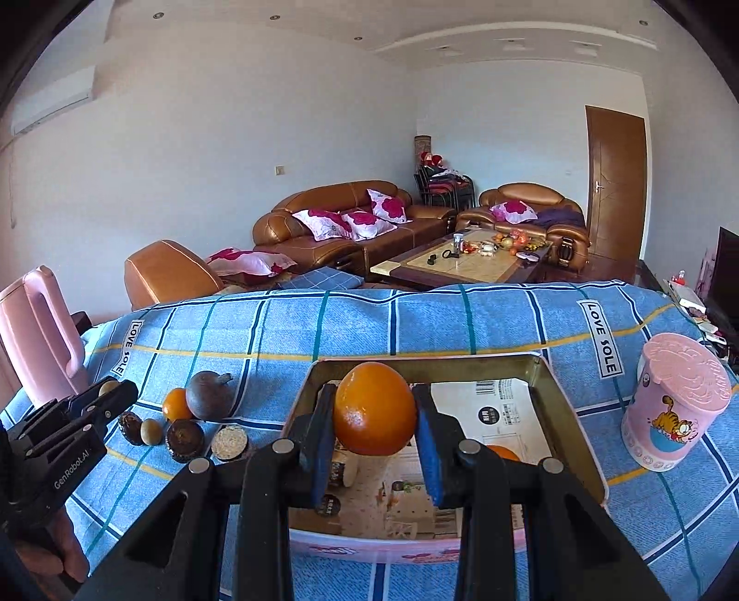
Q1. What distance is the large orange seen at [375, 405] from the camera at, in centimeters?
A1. I'd estimate 9.6 centimeters.

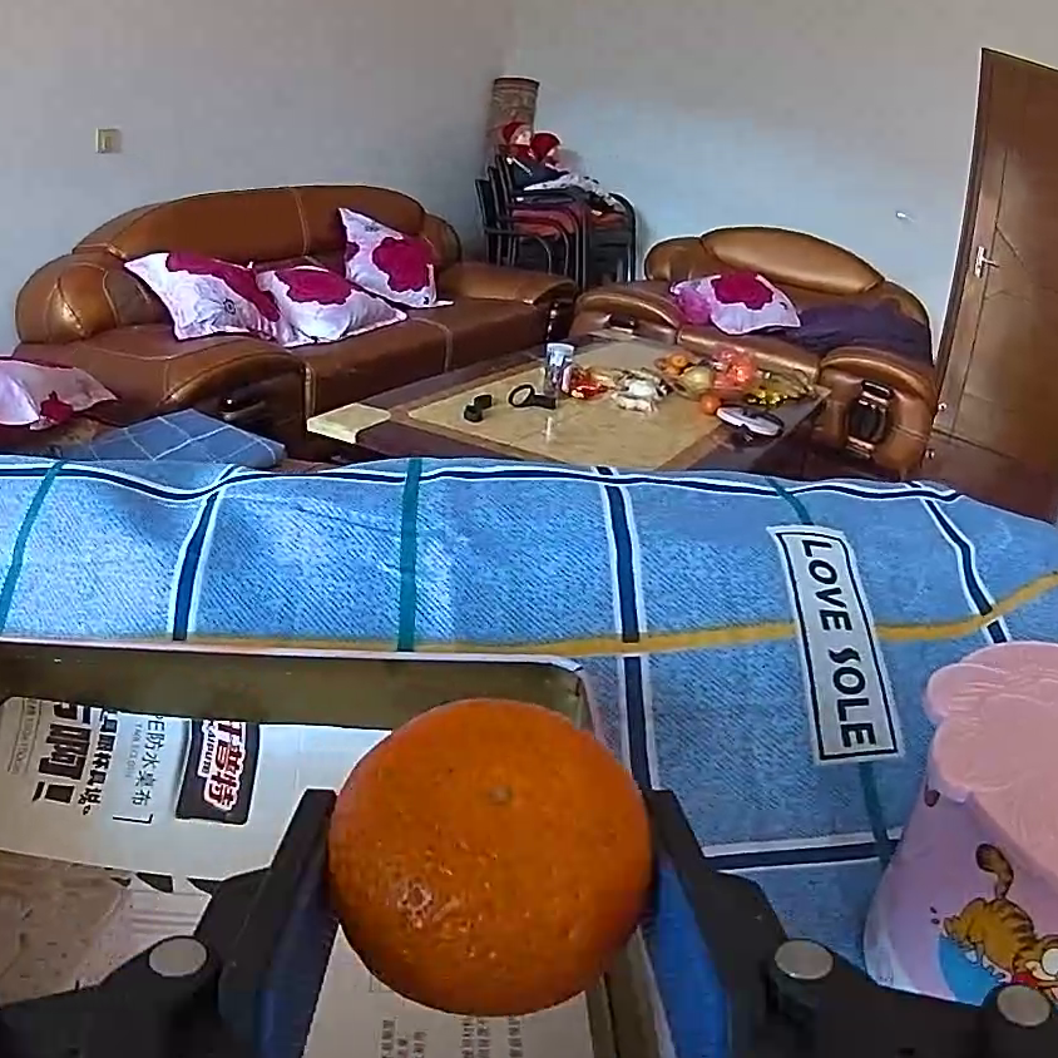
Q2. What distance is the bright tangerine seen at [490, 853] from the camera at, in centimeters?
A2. I'd estimate 9.2 centimeters.

